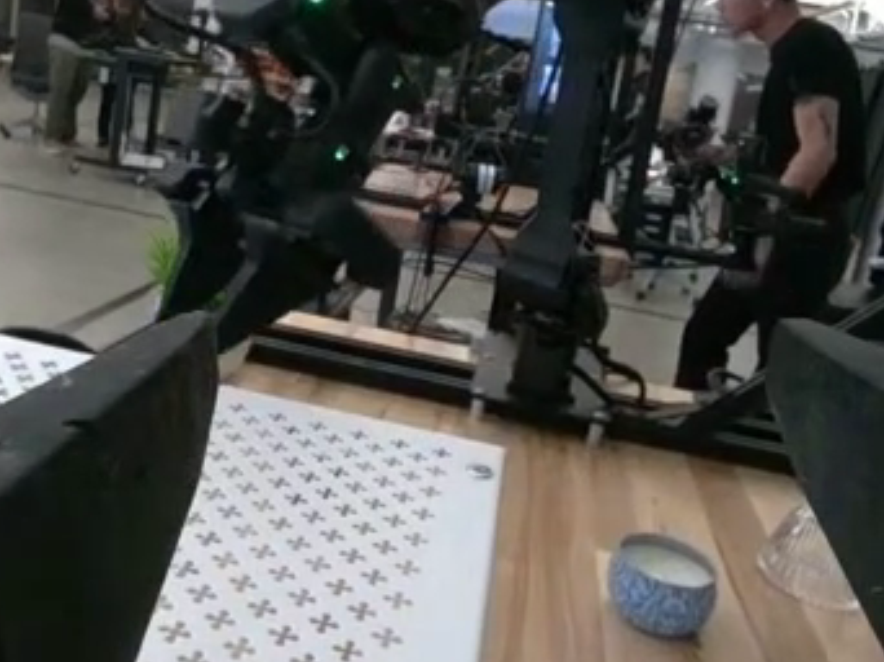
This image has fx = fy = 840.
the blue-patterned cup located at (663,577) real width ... 2.4in
